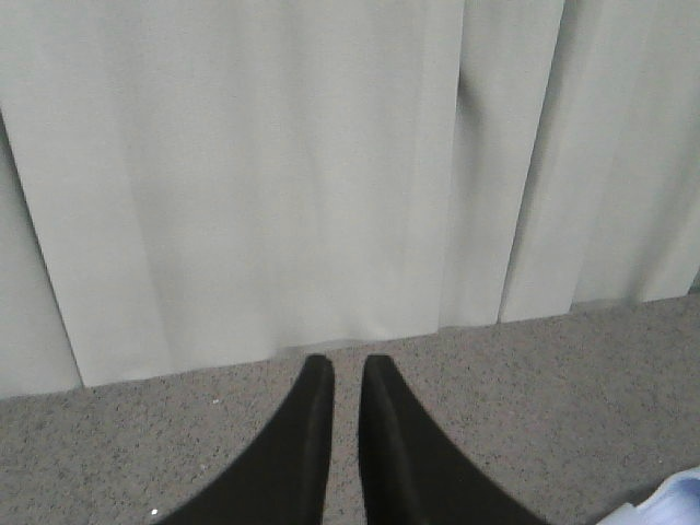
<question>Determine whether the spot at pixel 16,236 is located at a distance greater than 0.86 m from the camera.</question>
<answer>no</answer>
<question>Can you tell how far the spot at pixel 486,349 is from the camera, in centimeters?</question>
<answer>59.6</answer>
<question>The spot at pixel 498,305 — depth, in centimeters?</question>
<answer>59.7</answer>
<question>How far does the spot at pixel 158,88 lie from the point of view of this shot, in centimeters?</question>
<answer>38.3</answer>
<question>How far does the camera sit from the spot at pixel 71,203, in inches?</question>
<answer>15.9</answer>
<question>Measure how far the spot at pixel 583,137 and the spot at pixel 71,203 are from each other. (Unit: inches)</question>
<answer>17.0</answer>
